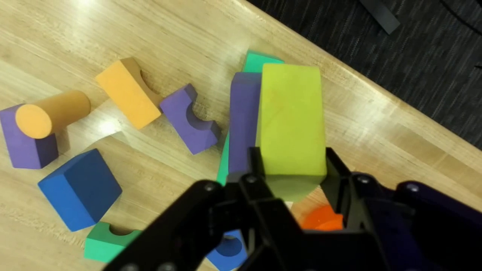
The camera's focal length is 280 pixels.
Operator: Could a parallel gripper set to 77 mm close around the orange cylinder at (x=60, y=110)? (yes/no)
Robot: Yes
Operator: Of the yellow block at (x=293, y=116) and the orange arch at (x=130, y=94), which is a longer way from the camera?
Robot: Comparing the yellow block at (x=293, y=116) with the orange arch at (x=130, y=94), the object at greater depth is the orange arch.
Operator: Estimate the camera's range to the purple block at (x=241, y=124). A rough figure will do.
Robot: Along the camera's viewing axis, the purple block at (x=241, y=124) is 204 mm out.
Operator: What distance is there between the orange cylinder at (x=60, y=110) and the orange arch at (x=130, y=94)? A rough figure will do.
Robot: The estimated distance from the orange arch at (x=130, y=94) to the orange cylinder at (x=60, y=110) is 78 mm.
